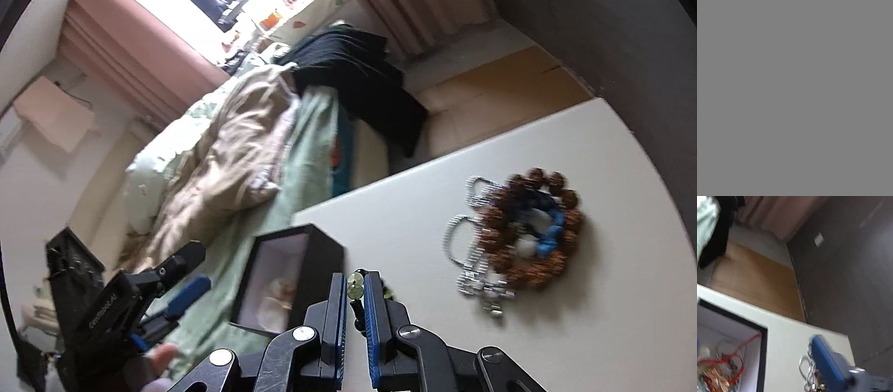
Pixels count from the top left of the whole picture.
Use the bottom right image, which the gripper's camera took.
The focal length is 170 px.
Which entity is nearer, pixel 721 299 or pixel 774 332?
pixel 721 299

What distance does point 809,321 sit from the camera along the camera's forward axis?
1141 millimetres

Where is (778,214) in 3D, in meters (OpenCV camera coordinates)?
(-0.126, -0.752, 1.449)

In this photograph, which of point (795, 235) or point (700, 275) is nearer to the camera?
point (700, 275)

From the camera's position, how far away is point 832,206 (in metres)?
1.31

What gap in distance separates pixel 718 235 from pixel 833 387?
0.87 meters

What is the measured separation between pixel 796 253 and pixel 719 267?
813 mm

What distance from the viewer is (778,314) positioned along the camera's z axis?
1.03 meters

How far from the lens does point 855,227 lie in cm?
105.3

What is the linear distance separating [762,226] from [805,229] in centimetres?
41.8

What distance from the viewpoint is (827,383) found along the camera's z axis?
0.274ft

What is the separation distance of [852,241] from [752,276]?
2.389ft

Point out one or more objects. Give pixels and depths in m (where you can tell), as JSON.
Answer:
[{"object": "red cord bracelet", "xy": [724, 360]}, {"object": "black box", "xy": [762, 363], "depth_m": 0.189}, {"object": "dark wardrobe", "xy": [886, 265], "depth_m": 0.803}, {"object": "gold butterfly brooch", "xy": [717, 376], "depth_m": 0.177}]

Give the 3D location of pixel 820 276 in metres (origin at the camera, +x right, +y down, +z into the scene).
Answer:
(0.188, -0.127, 1.213)

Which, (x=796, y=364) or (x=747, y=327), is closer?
(x=747, y=327)

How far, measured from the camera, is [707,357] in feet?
0.55

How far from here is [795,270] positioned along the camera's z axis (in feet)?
4.91

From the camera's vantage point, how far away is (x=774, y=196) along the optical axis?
1.29m
